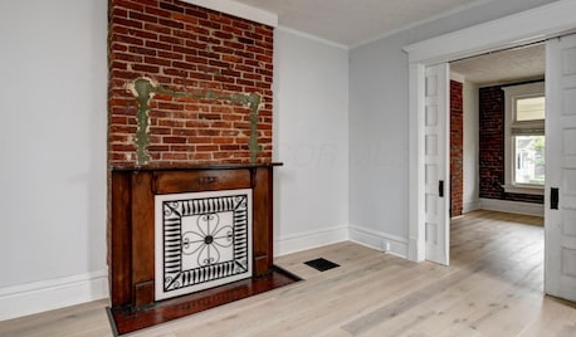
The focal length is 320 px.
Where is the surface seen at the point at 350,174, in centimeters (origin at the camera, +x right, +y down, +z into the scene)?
(95, 8, 469)

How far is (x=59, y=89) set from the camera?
9.65 ft

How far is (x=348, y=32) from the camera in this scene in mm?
4034

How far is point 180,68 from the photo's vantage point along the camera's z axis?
3.09 metres

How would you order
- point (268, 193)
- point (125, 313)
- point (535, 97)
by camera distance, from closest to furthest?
1. point (125, 313)
2. point (268, 193)
3. point (535, 97)

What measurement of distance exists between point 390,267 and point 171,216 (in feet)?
7.73

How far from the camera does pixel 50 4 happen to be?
2.89m

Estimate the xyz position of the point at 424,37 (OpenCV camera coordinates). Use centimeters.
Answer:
(161, -155, 354)

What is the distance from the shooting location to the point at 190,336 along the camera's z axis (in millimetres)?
2455

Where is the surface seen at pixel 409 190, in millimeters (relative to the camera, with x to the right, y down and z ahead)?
(1504, 266, 3801)

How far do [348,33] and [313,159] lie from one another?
1725 millimetres

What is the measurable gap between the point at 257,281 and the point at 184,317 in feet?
2.70

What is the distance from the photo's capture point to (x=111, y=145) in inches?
113

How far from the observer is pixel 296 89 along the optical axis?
4190 mm

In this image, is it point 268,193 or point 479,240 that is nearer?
point 268,193

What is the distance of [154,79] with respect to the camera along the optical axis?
2977 millimetres

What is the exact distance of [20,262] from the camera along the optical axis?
2.88m

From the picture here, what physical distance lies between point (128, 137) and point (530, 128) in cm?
709

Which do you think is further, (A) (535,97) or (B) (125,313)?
(A) (535,97)

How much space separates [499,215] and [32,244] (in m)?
7.22

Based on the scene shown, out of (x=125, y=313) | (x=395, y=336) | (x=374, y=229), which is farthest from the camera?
(x=374, y=229)

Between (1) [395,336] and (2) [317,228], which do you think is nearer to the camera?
(1) [395,336]

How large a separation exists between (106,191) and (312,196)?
232cm
